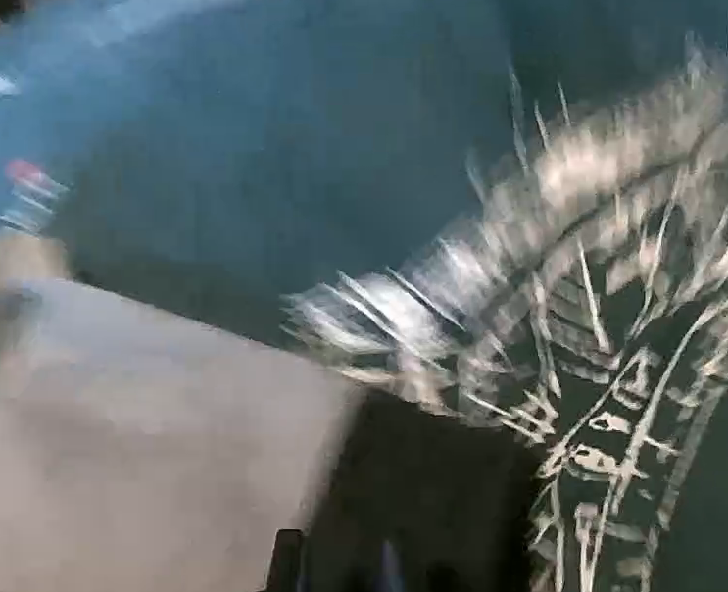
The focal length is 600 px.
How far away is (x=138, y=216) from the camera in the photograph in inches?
11.19

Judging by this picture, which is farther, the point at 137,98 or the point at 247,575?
the point at 137,98

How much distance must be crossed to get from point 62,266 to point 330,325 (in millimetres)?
175

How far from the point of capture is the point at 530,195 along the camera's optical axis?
0.185 metres

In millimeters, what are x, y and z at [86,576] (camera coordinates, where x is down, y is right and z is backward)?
(81, -83, -152)

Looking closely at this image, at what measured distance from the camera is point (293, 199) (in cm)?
23.7

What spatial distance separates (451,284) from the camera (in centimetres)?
17.8

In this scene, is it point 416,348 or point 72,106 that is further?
point 72,106

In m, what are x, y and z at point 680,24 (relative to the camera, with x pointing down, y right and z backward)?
(-0.120, 0.132, -0.213)

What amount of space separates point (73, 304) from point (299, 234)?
0.099 meters

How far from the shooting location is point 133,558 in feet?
0.504

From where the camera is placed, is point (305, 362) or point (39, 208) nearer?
point (305, 362)

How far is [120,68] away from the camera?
1.476ft

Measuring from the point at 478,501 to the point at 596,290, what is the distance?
0.211 ft

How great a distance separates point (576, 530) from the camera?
4.92 inches

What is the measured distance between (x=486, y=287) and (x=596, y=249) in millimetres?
34

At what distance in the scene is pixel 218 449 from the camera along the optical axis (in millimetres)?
172

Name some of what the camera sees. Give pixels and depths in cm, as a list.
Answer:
- blue cloth (245, 88): 32.0 cm
- grey garment (118, 451): 18.1 cm
